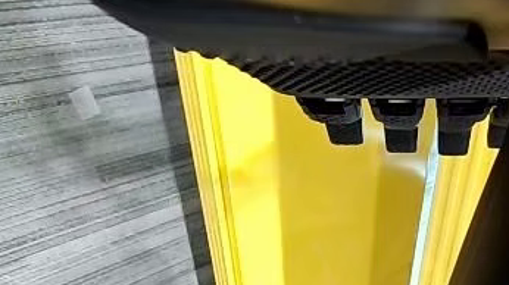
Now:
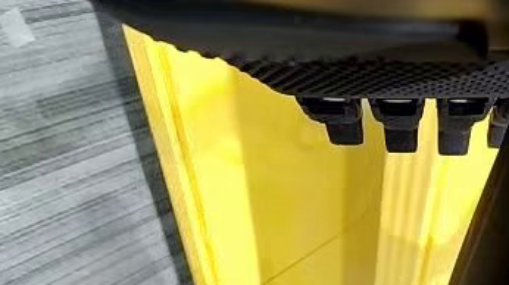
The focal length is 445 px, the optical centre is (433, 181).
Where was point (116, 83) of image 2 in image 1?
[170, 149]
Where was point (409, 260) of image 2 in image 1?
out of view
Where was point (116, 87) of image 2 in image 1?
[170, 153]
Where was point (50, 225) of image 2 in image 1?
[96, 278]
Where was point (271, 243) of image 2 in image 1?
out of view
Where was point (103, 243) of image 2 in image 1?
out of view
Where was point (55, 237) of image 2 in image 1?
out of view
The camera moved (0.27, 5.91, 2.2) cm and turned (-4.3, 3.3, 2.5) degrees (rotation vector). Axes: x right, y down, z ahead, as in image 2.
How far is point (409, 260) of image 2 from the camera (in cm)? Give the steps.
In image 1: out of view, so can't triangulate
Estimated depth ≈ 41.1 cm
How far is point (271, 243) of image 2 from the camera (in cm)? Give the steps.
In image 1: out of view, so can't triangulate
Estimated depth ≈ 79.6 cm
